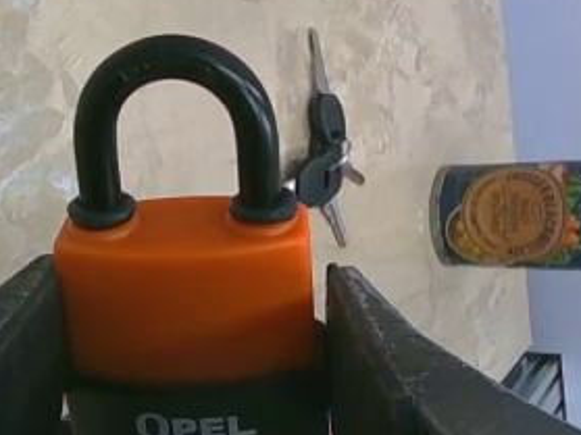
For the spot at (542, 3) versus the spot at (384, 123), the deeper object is the spot at (542, 3).
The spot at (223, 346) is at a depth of thirteen centimetres.
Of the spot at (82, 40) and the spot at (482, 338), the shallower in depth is the spot at (82, 40).
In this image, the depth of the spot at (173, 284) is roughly thirteen centimetres.
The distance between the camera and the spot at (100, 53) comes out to thirty centimetres.
